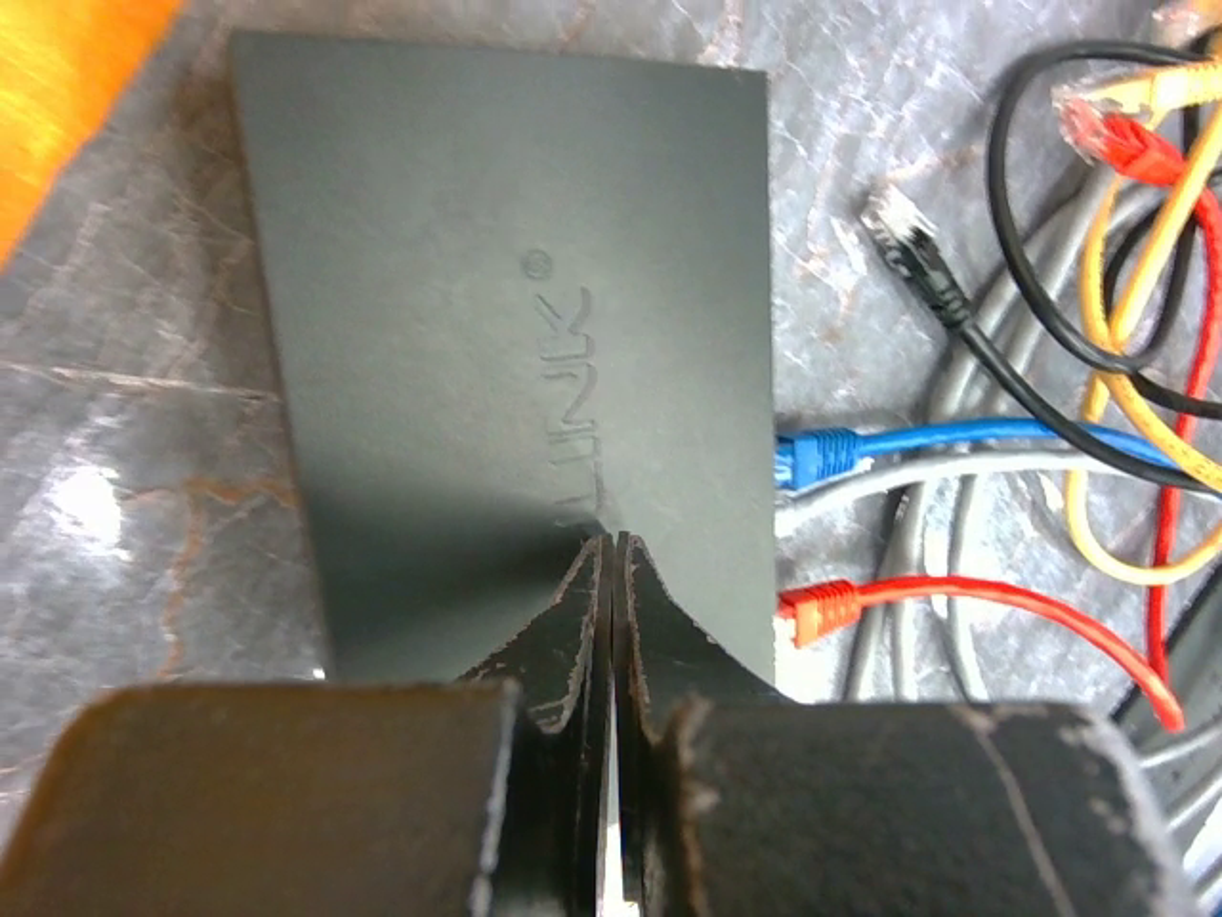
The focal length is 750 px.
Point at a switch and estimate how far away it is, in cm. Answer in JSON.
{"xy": [516, 325], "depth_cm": 13.6}
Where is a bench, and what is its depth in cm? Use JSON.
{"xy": [115, 440], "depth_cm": 13.1}
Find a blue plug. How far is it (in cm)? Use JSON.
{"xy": [818, 455], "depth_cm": 18.6}
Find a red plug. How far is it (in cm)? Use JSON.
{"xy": [821, 612], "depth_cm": 19.5}
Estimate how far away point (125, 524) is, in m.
0.135
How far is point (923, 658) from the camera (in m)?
0.249
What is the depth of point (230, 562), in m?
0.144
